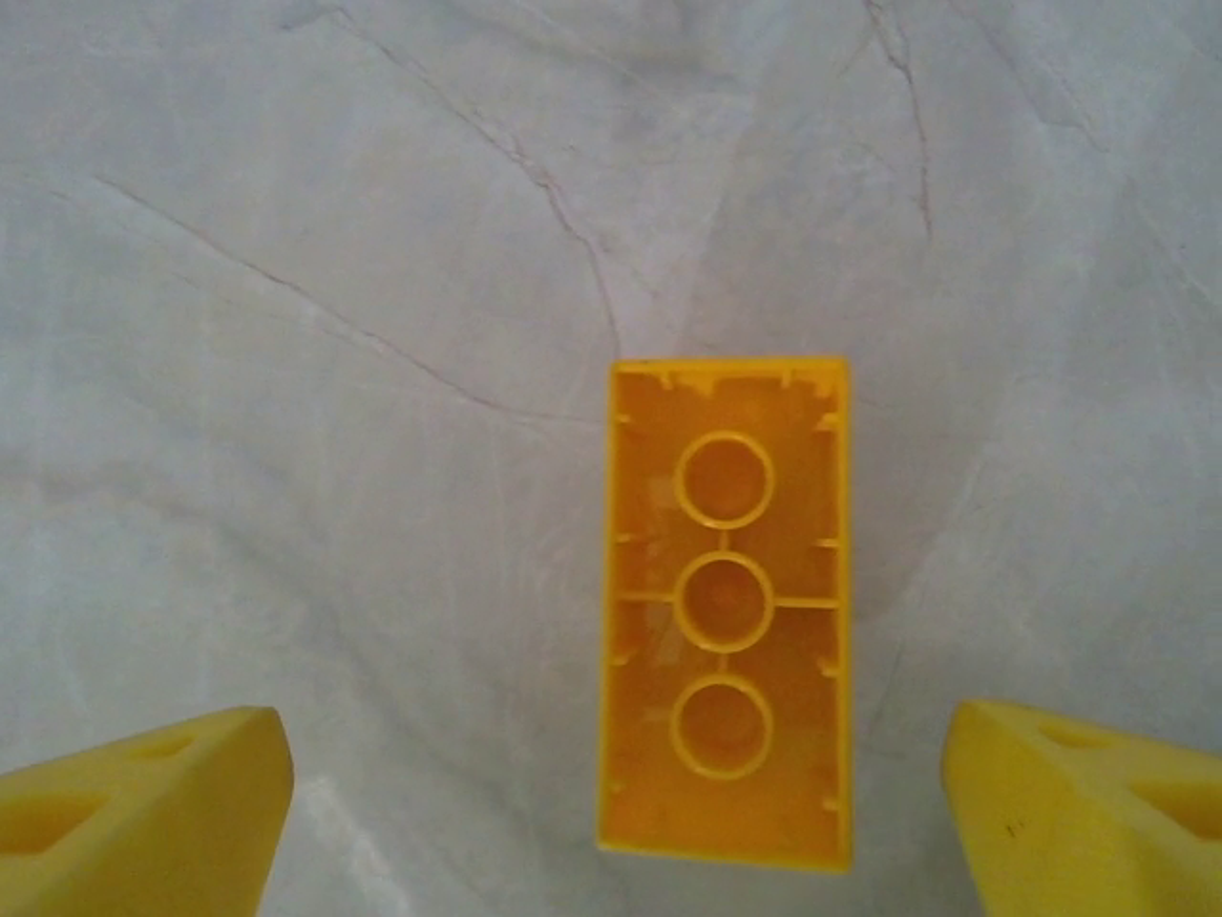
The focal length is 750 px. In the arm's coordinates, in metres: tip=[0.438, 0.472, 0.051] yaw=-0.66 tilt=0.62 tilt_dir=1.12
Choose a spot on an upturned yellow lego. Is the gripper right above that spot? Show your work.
Upturned yellow lego: pixel (724, 660)
Where the gripper would land: (620, 734)
Offset right in the picture ≈ 0.014 m
Offset up in the picture ≈ 0.010 m
Picture right, in the arm's axes = (cos(yaw), sin(yaw)) = (cos(-0.66), sin(-0.66)) = (0.790, -0.613)
Picture up, in the arm's axes = (-sin(yaw), cos(yaw)) = (0.613, 0.790)
Move = offset right × picture right + offset up × picture up = 0.014 × (0.790, -0.613) + 0.010 × (0.613, 0.790) = (0.017, -0.001) m
Target = tip + move = (0.438, 0.472) + (0.017, -0.001) = (0.455, 0.471) m
Length of the move = √(0.017² + (-0.001)²) = 0.017 m
Lined up (within 0.02 m)? 0.017 < 0.02, so yes
